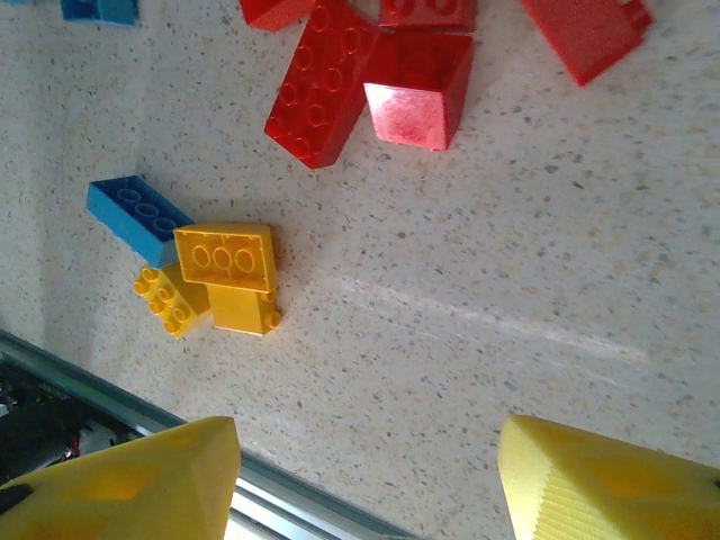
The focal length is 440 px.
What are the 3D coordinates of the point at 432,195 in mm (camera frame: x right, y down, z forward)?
(32, -35, 197)

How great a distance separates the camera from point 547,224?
0.179 metres

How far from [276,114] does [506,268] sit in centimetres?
12.3

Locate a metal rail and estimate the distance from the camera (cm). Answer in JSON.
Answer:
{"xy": [123, 412], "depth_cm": 39.9}

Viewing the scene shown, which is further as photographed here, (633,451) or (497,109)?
(497,109)

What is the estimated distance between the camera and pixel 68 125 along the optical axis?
29.6cm

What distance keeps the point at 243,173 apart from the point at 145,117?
0.254 feet

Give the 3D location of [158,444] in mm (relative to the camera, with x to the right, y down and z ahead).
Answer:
(-35, 30, 76)

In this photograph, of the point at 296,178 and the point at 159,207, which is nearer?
the point at 296,178

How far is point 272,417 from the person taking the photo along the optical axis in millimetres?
299

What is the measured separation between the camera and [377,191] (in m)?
0.208

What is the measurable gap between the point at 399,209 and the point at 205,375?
0.201 metres

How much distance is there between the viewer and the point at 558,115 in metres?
0.164

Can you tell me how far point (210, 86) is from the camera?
23.2 cm

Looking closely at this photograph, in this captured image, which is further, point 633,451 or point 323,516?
point 323,516

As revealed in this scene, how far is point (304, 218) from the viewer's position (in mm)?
233

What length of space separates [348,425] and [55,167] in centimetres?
28.0

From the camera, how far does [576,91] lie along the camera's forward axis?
0.159 m
